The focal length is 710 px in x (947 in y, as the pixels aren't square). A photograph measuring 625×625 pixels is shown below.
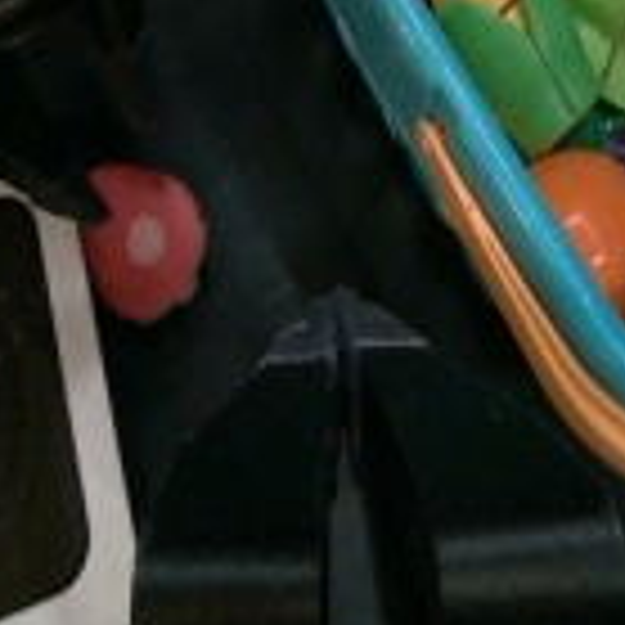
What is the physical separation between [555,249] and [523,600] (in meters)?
0.101

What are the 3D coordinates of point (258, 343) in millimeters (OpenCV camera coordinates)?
(-22, 9, 285)

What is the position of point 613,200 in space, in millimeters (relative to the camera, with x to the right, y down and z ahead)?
(103, -29, 240)

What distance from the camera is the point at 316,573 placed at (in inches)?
2.91

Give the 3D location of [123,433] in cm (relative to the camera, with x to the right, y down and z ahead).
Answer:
(-7.3, 3.5, 27.5)

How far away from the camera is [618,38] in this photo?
271mm

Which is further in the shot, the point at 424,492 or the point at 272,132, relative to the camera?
the point at 272,132

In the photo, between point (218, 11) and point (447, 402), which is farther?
point (218, 11)

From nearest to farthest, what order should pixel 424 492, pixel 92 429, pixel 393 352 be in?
pixel 424 492, pixel 393 352, pixel 92 429

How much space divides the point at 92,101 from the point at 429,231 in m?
0.151

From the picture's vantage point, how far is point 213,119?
303 mm

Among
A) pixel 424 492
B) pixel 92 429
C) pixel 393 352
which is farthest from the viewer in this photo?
pixel 92 429

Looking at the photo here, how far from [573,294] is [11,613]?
19.6 centimetres

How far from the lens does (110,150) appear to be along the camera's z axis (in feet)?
0.976

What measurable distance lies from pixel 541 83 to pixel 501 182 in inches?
3.80

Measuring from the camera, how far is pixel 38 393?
256 millimetres

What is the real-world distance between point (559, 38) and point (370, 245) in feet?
0.311

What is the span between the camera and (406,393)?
102 millimetres

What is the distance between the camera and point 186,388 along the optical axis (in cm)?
28.0

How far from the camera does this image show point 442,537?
7.6cm

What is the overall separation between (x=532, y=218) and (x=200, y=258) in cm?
13.9

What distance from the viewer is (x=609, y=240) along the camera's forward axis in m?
0.235
